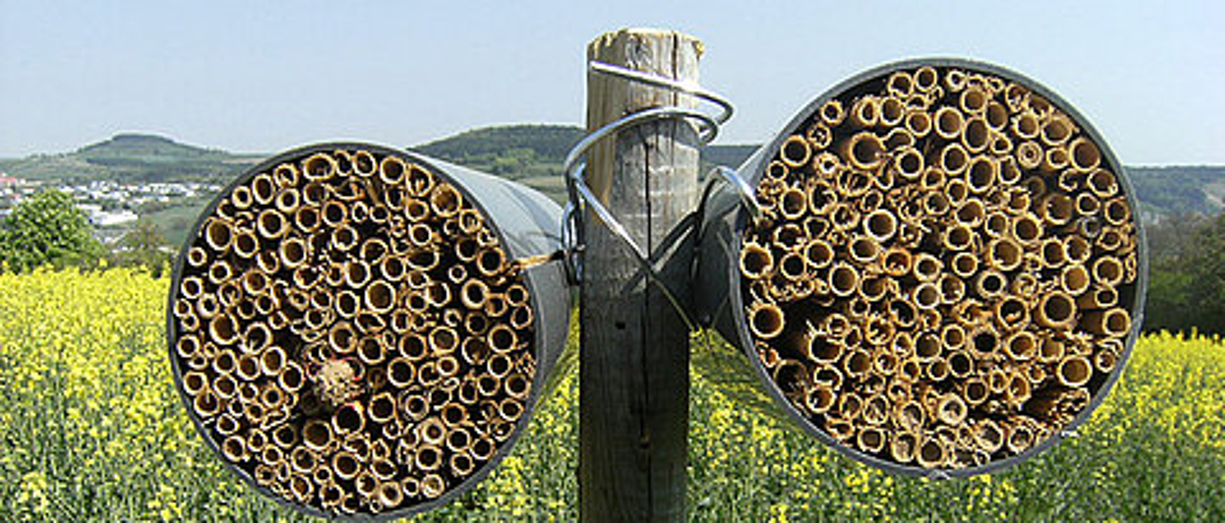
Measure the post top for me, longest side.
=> ~51 millimetres
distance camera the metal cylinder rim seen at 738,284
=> ~328 millimetres
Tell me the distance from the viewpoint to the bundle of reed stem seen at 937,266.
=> ~342 millimetres
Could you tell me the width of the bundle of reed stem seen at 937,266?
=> ~153 millimetres
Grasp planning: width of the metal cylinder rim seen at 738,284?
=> ~156 millimetres
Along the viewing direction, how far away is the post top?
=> ~415 millimetres
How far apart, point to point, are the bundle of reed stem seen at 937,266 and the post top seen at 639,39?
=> ~170 millimetres
